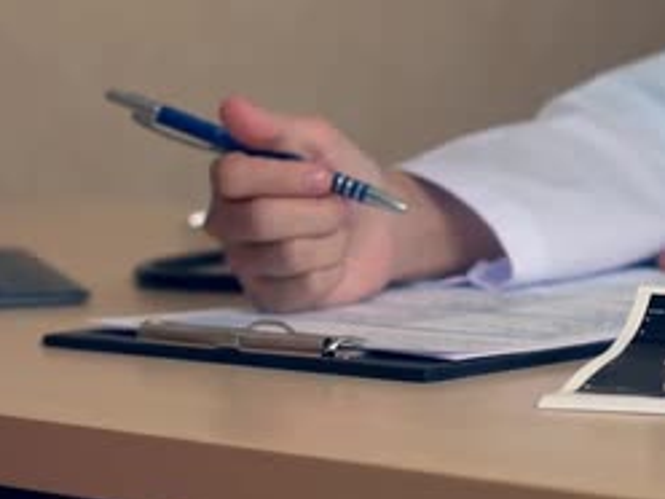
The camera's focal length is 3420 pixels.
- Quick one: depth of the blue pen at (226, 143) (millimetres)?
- Around 1530mm
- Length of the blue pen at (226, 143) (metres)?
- Around 0.143m
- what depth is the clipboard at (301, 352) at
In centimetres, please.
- Around 136.3cm
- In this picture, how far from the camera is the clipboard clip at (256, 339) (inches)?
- Around 54.3in
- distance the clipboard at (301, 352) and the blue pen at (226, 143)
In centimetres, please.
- Around 19.5cm
